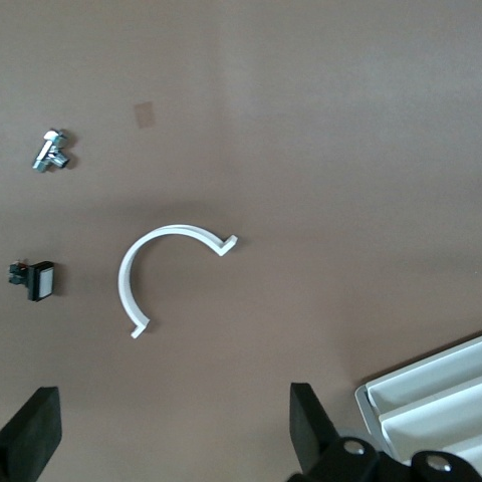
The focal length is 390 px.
Input: Gripper vs the metal fitting at (51, 151) in the camera picture: move up or move down to point straight at it?
[a] down
[b] up
Output: b
Input: Which way must you shift to be aligned with the metal fitting at (51, 151): left or right?
[a] right
[b] left
Output: b
Input: Forward distance along the gripper's pointing direction, fingertips to the metal fitting at (51, 151)?
[a] 34.5 centimeters
[b] 19.2 centimeters
Output: a
